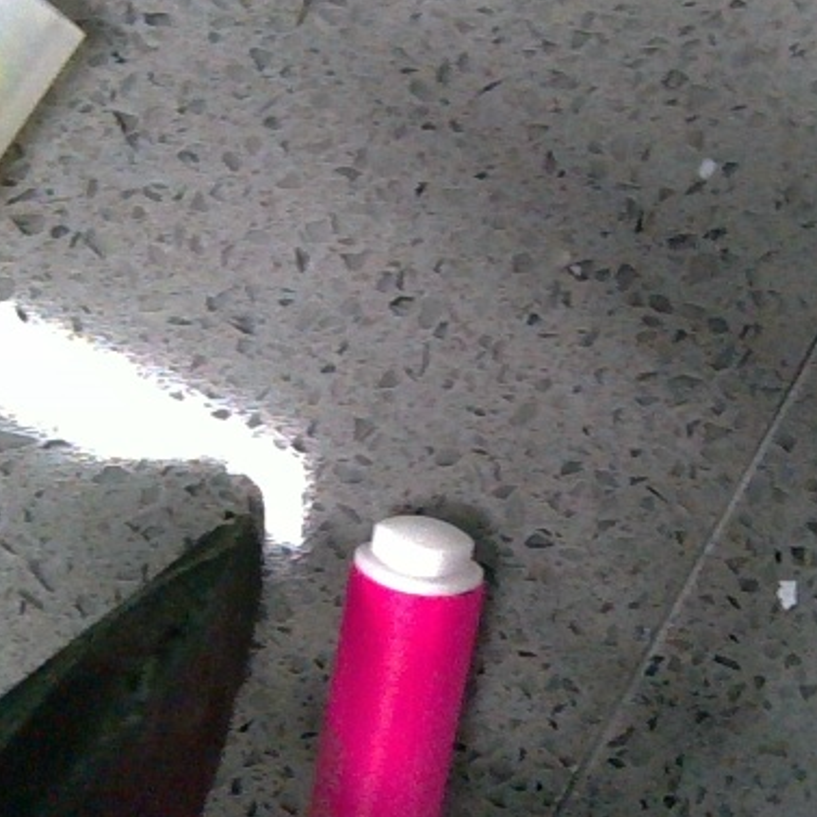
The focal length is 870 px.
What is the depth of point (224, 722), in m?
0.09
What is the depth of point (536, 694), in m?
0.11
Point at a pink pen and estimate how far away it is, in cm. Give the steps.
Location: (395, 718)
Edges: (329, 696), (460, 719)
Span in the image = sqrt((460 - 329)^2 + (719 - 696)^2) = 133 px
Real span: about 1.5 cm
Distance = focal length * real span / span in the image = 870 * 1.5 / 133 = 9.8 cm
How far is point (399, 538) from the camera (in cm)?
9.6
